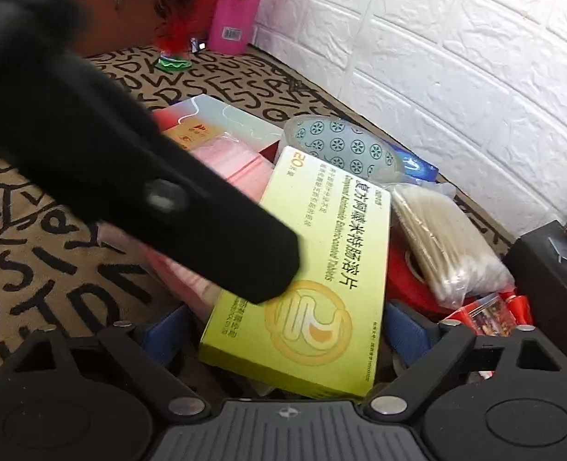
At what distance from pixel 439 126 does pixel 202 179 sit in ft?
1.176

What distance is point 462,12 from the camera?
0.270 m

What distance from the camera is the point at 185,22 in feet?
1.081

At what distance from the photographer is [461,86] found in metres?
0.306

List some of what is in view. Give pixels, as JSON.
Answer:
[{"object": "pink bottle", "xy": [240, 2]}]

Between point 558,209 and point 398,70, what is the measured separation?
0.235 m

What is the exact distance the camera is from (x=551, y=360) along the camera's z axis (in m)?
0.063

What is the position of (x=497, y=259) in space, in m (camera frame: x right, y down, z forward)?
(0.129, 0.018, 0.180)

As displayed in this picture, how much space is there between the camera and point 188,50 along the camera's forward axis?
37.3 centimetres

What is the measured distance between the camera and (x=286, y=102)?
0.370 metres

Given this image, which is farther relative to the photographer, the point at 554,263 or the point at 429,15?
the point at 429,15

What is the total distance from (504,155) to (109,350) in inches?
14.36

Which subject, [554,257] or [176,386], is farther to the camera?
[554,257]

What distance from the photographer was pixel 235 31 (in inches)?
17.45

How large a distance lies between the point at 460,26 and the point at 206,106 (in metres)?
0.270

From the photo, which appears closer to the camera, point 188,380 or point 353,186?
point 188,380

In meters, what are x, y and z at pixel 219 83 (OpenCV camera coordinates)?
(-0.074, -0.168, 0.367)

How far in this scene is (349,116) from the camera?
15.18 inches
